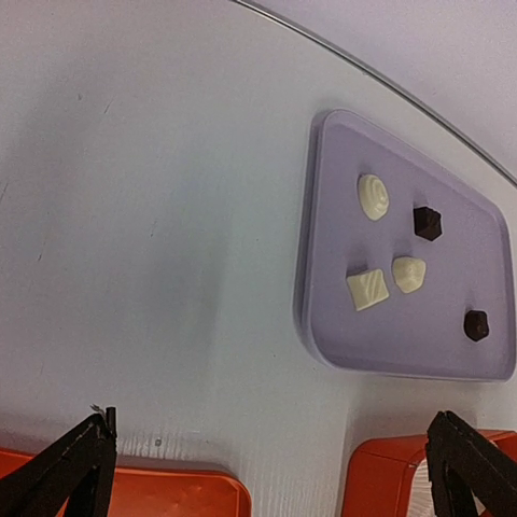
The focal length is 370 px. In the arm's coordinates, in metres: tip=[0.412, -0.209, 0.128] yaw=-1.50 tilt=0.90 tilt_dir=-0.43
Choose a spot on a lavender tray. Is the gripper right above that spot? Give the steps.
Lavender tray: pixel (445, 344)
Where the gripper would land: (163, 401)
Offset right in the image ≈ 0.252 m
Offset up in the image ≈ 0.036 m
Image right, in the arm's axes = (cos(yaw), sin(yaw)) = (cos(-1.50), sin(-1.50)) = (0.071, -0.997)
Image up, in the arm's axes = (-sin(yaw), cos(yaw)) = (0.997, 0.071)
Move = offset right × image right + offset up × image up = 0.252 × (0.071, -0.997) + 0.036 × (0.997, 0.071) = (0.054, -0.249) m
Goal = tip + move = (0.412, -0.209) + (0.054, -0.249) = (0.466, -0.458) m
Length of the move = √(0.054² + (-0.249)²) = 0.255 m
Lined up (within 0.02 m)? 0.255 ≥ 0.02, so no
